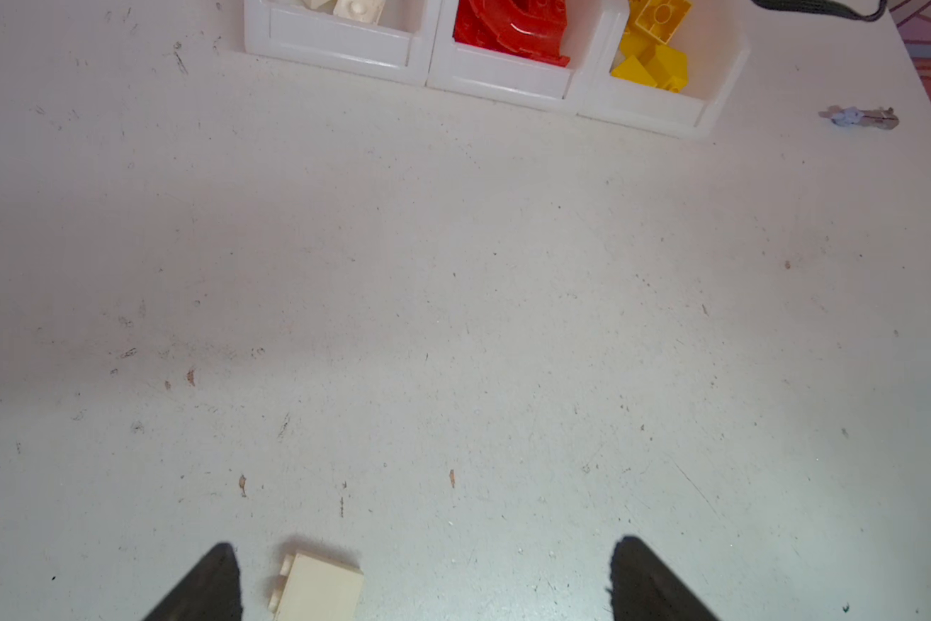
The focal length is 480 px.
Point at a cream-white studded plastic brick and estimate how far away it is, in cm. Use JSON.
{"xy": [314, 603], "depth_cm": 24.4}
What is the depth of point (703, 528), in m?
0.329
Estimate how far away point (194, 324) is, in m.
0.277
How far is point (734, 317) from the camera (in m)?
0.386
